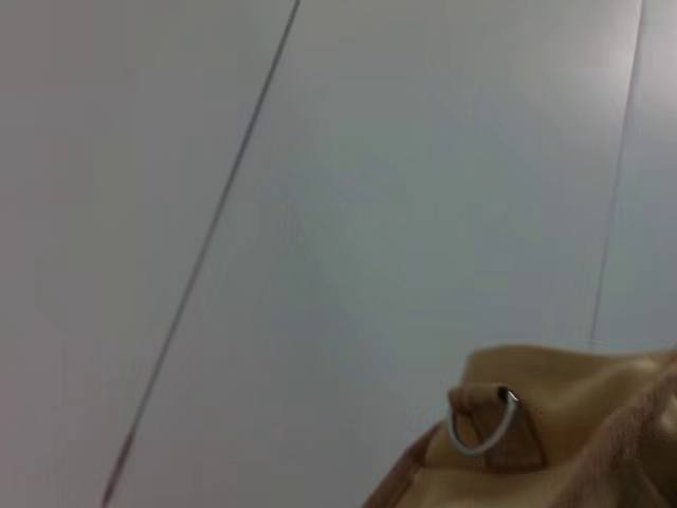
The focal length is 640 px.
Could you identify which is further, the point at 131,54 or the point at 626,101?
the point at 626,101

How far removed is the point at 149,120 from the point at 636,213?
50.8cm

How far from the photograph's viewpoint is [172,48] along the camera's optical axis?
1.605 ft

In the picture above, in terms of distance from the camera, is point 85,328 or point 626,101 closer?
point 85,328

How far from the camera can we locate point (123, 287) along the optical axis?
0.452 metres

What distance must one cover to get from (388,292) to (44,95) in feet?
0.980

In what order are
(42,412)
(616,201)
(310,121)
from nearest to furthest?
(42,412)
(310,121)
(616,201)

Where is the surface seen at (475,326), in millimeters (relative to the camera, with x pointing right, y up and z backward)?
(129, -62, -578)

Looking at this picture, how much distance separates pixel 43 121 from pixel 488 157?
1.250 feet

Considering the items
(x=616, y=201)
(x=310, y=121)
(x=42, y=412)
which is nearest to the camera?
(x=42, y=412)

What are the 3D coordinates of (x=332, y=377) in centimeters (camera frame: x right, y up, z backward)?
(0.1, -9.6, -51.2)

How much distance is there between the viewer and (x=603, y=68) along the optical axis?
0.692 metres

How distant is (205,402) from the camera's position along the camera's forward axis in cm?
46.6

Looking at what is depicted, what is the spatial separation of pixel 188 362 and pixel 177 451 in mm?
61

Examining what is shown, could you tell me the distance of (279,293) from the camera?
1.644 ft

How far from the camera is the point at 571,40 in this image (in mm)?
676

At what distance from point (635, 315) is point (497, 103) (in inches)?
10.25

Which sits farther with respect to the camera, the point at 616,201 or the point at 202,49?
the point at 616,201

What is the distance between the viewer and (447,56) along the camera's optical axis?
1.977 feet

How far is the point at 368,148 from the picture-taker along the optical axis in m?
0.553

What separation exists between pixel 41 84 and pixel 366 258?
273 millimetres

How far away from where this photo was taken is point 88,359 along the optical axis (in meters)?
0.436

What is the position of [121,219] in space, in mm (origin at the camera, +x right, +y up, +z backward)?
(-148, 26, -456)
